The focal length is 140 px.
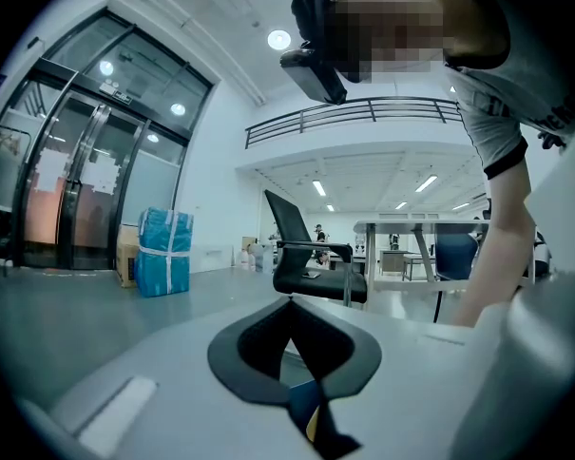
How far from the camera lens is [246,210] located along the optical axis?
3.584 metres

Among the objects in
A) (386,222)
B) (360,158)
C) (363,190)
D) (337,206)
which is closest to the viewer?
(386,222)

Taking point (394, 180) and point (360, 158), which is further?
point (394, 180)

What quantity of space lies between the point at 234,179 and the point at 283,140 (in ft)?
4.638

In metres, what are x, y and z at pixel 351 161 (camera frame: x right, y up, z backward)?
(1.471, 1.597, -2.981)

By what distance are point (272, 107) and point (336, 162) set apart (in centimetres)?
231.1

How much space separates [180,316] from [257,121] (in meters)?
4.371

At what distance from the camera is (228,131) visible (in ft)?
9.207

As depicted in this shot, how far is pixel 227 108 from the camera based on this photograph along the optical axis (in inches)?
104.29

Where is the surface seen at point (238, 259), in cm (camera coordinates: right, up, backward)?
(-108.3, -65.8, -302.9)

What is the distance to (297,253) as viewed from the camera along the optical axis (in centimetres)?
88.1

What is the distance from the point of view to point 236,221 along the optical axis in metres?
3.267

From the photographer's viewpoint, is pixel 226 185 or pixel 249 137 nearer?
pixel 226 185

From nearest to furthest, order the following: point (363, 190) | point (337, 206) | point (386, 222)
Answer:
1. point (386, 222)
2. point (363, 190)
3. point (337, 206)

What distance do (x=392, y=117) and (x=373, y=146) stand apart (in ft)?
2.899

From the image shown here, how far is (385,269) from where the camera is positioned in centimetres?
360.0

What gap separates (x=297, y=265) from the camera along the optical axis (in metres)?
0.940

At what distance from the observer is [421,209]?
5.267 meters

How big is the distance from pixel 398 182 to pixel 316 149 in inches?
116.80

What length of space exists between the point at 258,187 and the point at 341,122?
2666 millimetres

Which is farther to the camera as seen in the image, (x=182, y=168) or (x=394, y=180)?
(x=394, y=180)

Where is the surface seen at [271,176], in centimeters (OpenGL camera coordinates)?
(-48.0, 159.6, -410.3)

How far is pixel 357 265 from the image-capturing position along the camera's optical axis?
7.008ft
